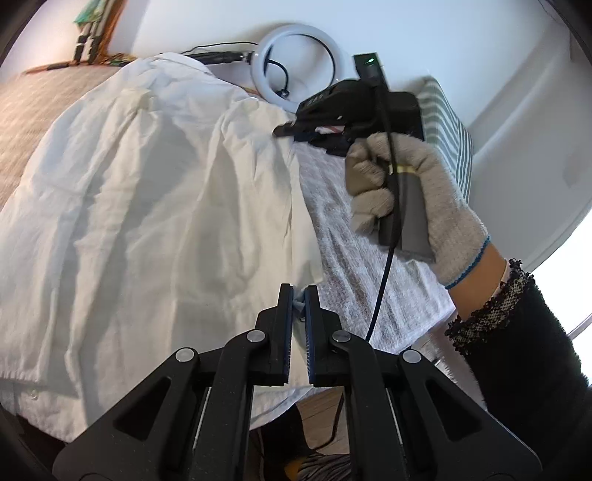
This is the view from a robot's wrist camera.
Between point (x=392, y=135) and point (x=256, y=80), the one lying at greater depth is point (x=256, y=80).
Between point (x=245, y=372) and point (x=400, y=227), the one lying at greater depth is point (x=400, y=227).
The camera sees point (x=423, y=156) at a depth of 135 millimetres.
Relative to the camera, point (x=129, y=274) sits at a depth of 127 millimetres.
Point (x=297, y=322) sits 120 millimetres from the camera.
